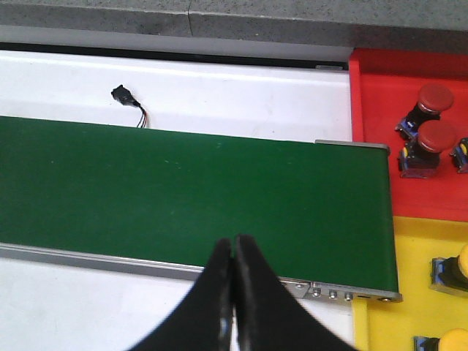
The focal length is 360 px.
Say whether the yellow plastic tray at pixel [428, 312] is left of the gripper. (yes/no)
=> No.
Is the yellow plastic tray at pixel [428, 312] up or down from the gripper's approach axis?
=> Down.
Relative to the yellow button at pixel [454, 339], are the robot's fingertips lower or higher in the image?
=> Higher.
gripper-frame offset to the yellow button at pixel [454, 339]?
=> Right by 0.174 m, down by 0.157 m and forward by 0.118 m.
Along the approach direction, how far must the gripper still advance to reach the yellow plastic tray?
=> Approx. 0.185 m.
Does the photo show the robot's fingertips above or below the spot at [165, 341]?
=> Above.
